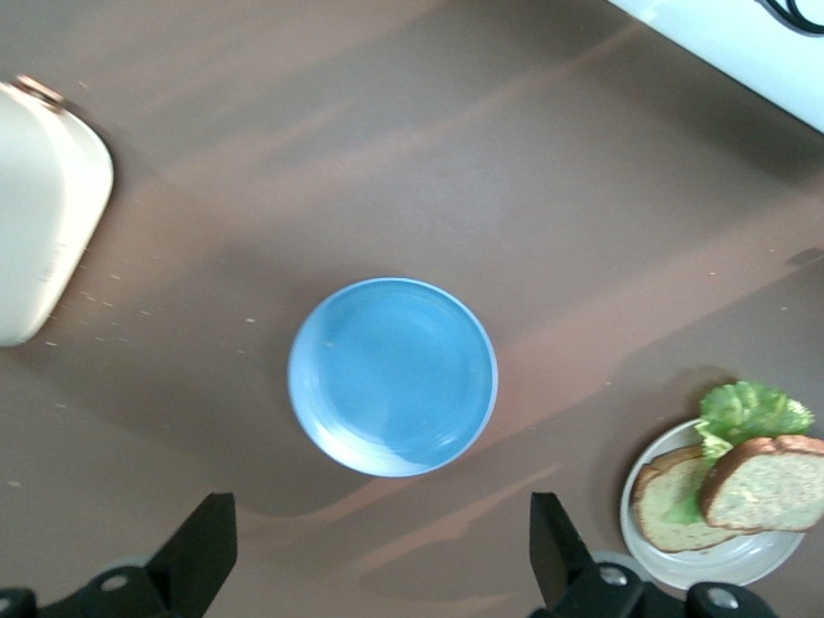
Would you mind estimating how wide the blue plate at (393, 367) is? Roughly is fine. Reply in plain English. -> Around 200 mm, I'd say.
the depth at the blue plate at (393, 367)? Roughly is fine. Reply in plain English. -> Roughly 499 mm from the viewpoint.
